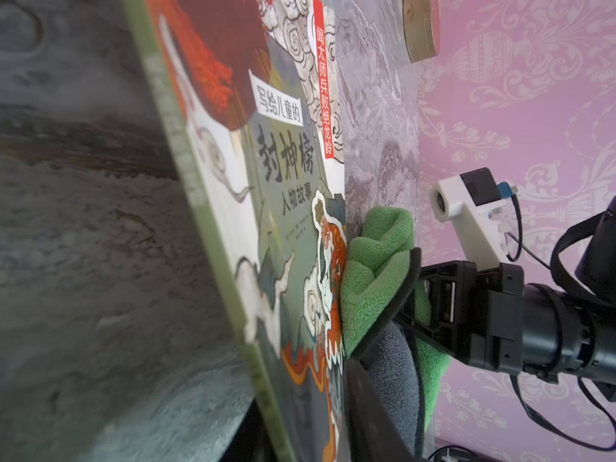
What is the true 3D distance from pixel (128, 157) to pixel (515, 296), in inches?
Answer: 8.7
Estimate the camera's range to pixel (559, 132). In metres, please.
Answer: 0.432
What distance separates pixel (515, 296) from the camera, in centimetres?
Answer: 16.6
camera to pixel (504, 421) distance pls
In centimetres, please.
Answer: 55.6
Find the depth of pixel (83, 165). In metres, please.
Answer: 0.080
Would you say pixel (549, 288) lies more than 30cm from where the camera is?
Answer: No
